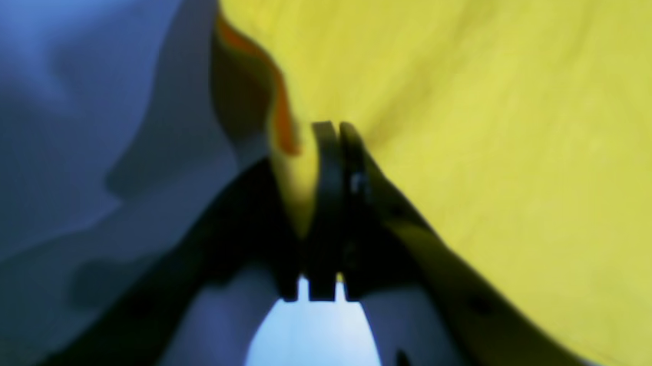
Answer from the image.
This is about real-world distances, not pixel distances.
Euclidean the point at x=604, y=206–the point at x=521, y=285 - 2 inches
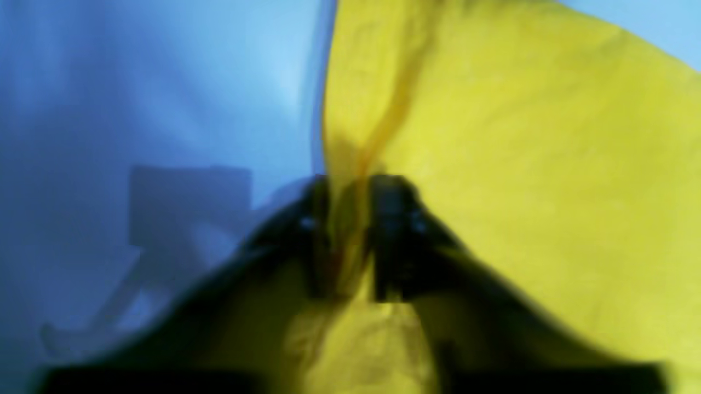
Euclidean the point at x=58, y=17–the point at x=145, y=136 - 2 inches
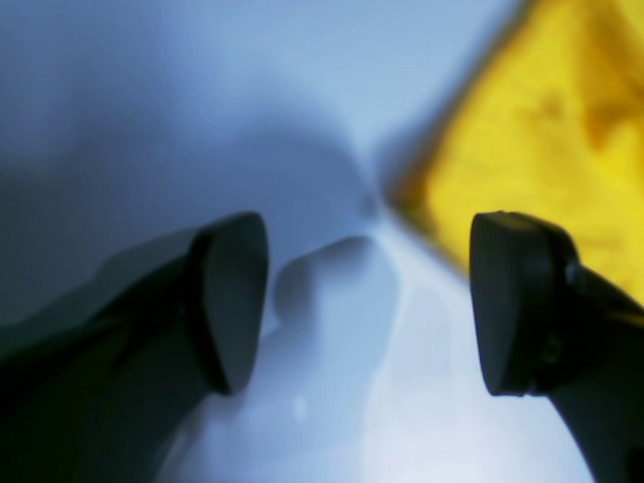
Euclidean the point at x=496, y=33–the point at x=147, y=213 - 6 inches
